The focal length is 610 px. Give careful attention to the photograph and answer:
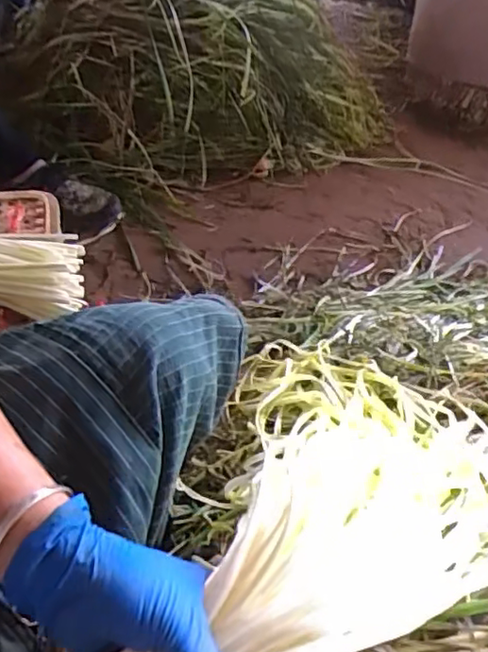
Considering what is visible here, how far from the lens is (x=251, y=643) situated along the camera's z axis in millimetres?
316

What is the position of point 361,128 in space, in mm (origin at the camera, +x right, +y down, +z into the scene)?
(265, -444, 1358)

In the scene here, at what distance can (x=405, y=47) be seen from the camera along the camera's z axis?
1.60m

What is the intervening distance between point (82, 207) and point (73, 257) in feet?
1.48

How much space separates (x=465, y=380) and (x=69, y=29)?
976 millimetres

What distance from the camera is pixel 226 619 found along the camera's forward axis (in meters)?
0.32

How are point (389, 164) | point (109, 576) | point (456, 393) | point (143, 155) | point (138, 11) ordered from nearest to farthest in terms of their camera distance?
point (109, 576)
point (456, 393)
point (138, 11)
point (143, 155)
point (389, 164)

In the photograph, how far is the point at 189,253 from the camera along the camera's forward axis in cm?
110.5

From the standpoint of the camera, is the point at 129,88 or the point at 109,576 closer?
the point at 109,576

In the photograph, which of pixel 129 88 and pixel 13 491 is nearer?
pixel 13 491

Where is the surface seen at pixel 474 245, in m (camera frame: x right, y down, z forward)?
(0.453, -0.159, 1.204)

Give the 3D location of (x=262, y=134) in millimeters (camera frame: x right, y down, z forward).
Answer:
(39, -393, 1239)

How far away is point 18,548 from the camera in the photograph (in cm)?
31.4

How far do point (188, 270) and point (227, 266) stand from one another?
74 mm

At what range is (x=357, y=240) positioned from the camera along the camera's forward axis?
120.0 cm

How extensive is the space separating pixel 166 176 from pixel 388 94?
0.65 meters

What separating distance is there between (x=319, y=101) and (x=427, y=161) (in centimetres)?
27.9

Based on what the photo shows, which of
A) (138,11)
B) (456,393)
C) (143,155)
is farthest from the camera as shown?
(143,155)

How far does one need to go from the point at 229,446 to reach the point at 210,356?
0.18 meters

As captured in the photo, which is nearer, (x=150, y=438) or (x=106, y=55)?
(x=150, y=438)

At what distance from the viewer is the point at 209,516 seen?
57.4 centimetres

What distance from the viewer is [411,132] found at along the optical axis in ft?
4.62

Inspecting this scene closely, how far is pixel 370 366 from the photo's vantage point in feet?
2.33
